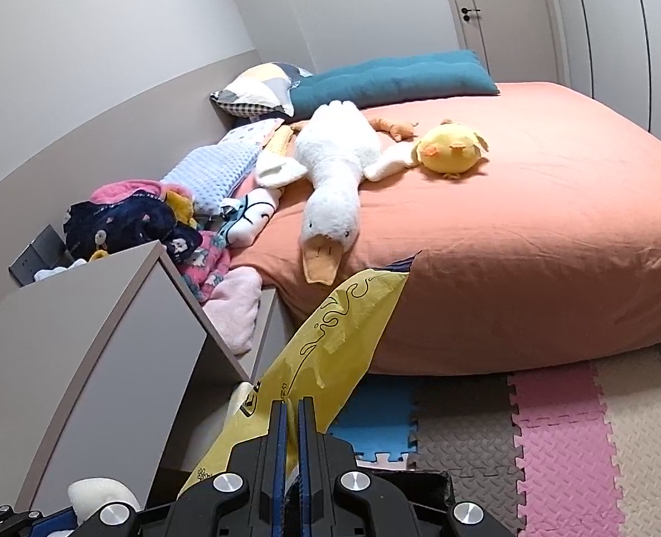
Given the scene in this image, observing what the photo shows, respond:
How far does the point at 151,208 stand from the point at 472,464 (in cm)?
96.0

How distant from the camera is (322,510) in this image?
0.220 ft

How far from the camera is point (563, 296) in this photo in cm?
74.5

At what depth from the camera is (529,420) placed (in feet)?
2.674

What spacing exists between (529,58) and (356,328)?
334.1 cm

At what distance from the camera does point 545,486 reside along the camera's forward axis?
0.658 metres

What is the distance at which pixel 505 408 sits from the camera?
34.04 inches

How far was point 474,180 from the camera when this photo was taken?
934 mm

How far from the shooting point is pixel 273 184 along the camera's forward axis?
1.034 m

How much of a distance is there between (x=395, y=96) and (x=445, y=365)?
1374 mm

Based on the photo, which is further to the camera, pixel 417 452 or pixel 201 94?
pixel 201 94

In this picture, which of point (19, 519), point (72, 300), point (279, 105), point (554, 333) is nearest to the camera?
point (19, 519)

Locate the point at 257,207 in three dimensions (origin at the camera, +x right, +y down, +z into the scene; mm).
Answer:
(-195, -170, 973)

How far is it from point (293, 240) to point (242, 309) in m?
0.236

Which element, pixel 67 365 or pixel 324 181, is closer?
pixel 67 365

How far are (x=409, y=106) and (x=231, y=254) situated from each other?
1.231 m

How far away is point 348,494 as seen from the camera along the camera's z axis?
0.226 feet

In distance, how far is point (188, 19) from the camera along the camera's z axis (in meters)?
1.541

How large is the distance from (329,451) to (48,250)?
0.919 meters

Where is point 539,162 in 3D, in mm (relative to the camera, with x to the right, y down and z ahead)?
(636, -341, 944)

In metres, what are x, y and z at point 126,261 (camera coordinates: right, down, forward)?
(-0.272, -0.016, 0.436)

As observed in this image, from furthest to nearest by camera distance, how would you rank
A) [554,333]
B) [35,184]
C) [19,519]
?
[554,333], [35,184], [19,519]

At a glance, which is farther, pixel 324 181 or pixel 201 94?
pixel 201 94
